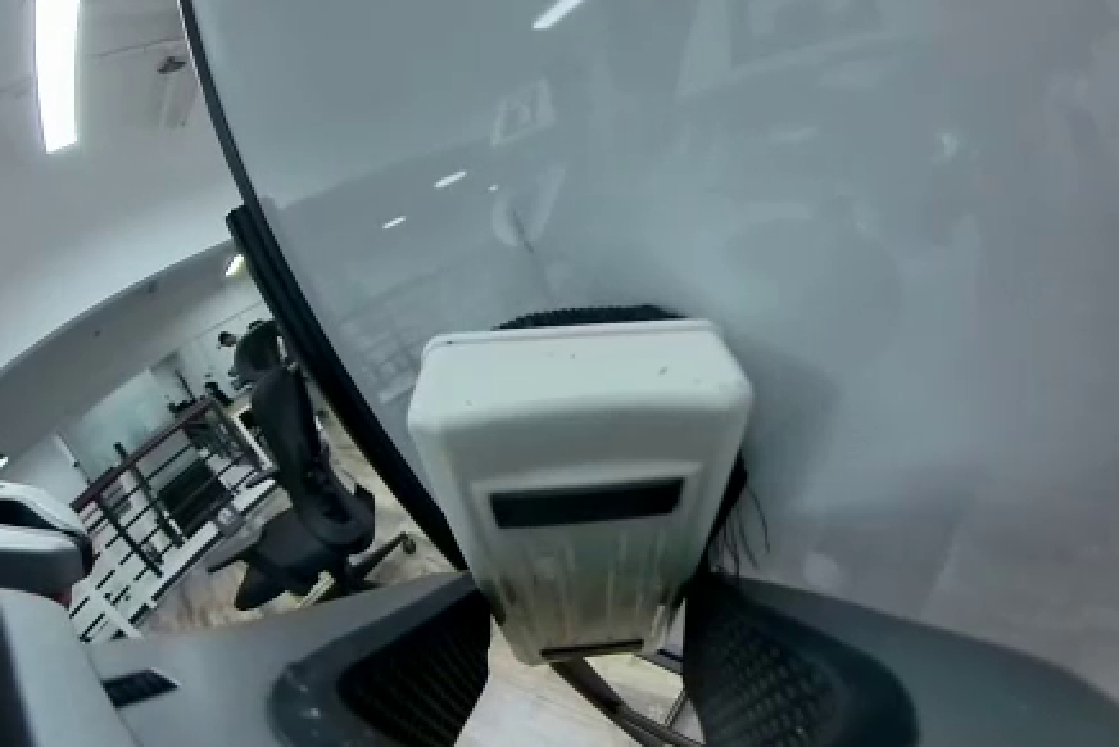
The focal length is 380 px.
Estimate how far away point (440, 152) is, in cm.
9.0
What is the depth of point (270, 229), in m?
0.188
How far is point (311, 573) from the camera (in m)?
1.101
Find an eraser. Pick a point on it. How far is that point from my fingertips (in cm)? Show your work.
Where the fingertips would meet: at (556, 572), depth ~ 10.7 cm
Eraser: at (581, 476), depth ~ 6.8 cm
Ahead = object depth - fingertip depth = 6.8 - 10.7 = -3.9 cm
Right of the fingertips ~ 0.7 cm
Down from the fingertips ~ -3.8 cm
Total distance = sqrt(ahead**2 + right**2 + down**2) = sqrt((-3.9)**2 + 0.7**2 + (-3.8)**2) = 5.5 cm
